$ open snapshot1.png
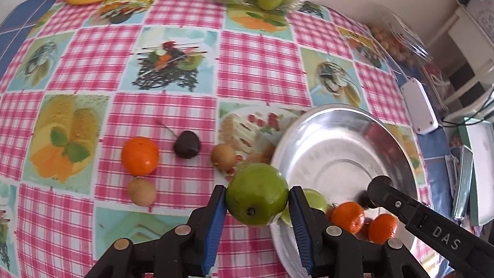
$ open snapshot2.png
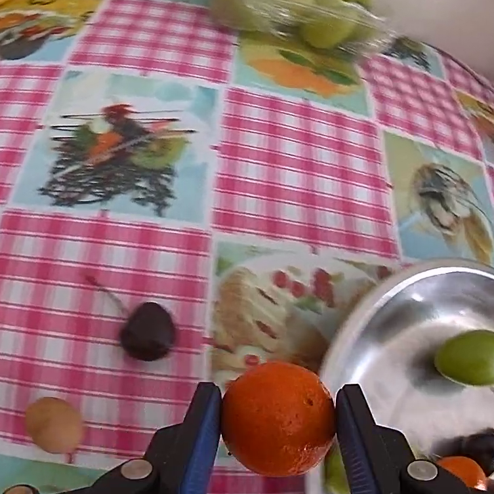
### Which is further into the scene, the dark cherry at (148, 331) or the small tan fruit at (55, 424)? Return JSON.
{"value": "dark cherry"}

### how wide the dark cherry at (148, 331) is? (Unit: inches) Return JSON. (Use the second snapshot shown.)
{"value_in": 1.0}

